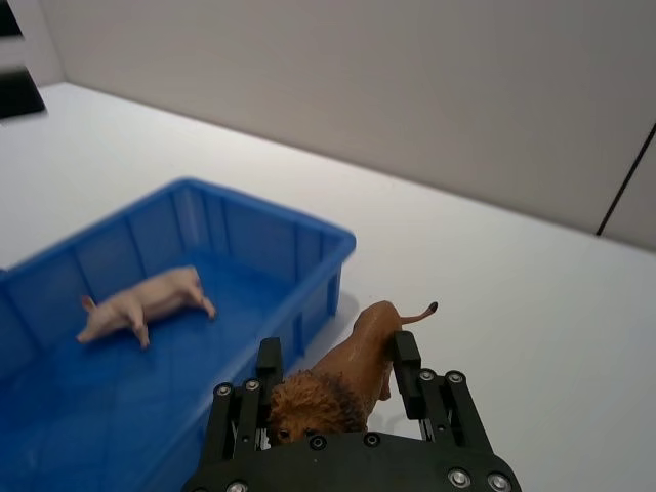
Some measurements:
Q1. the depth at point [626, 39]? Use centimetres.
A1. 34.9 cm

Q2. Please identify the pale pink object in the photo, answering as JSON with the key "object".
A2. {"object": "toy pig"}

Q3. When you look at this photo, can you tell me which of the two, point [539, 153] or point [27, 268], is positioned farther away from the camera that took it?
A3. Point [539, 153]

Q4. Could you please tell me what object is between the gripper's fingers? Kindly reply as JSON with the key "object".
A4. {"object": "toy lion"}

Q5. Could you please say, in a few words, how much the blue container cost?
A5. Sorry, the photo can't show that.

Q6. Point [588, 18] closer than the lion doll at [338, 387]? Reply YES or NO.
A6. NO

